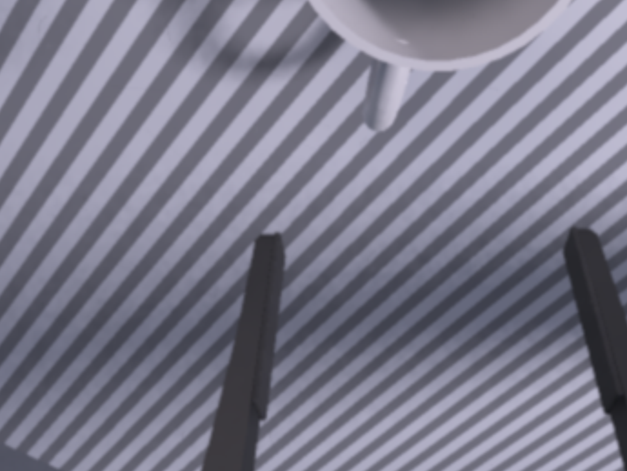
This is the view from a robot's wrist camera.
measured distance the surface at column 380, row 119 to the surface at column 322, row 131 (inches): 3.6
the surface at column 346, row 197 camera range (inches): 11.7
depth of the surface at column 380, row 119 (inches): 7.4
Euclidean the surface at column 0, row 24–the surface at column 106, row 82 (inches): 1.9
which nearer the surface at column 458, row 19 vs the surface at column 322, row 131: surface at column 458, row 19
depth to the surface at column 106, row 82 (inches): 10.9
